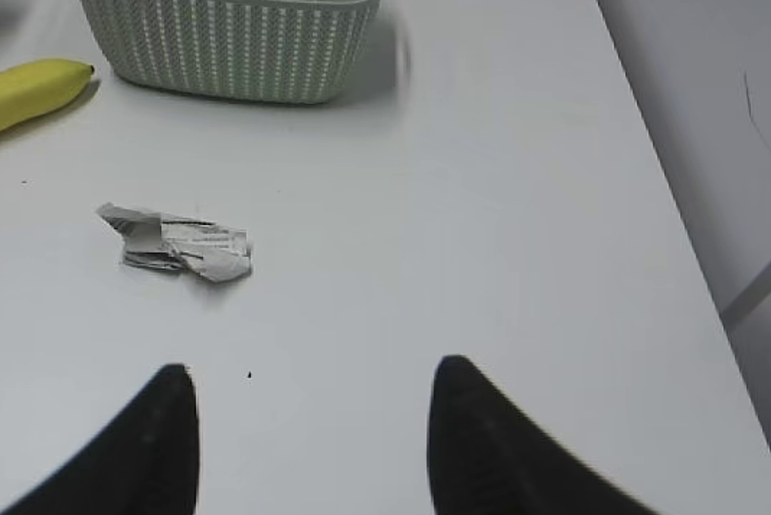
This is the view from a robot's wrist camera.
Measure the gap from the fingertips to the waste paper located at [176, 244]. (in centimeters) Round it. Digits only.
30
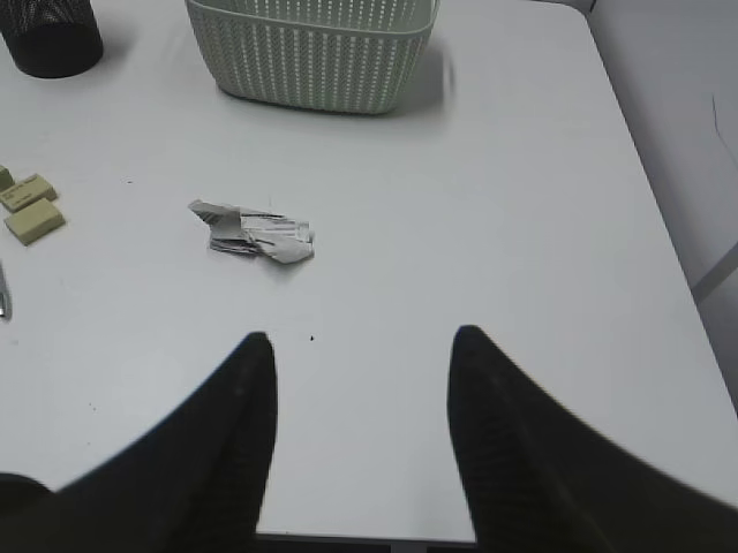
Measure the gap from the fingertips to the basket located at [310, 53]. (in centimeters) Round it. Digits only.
37
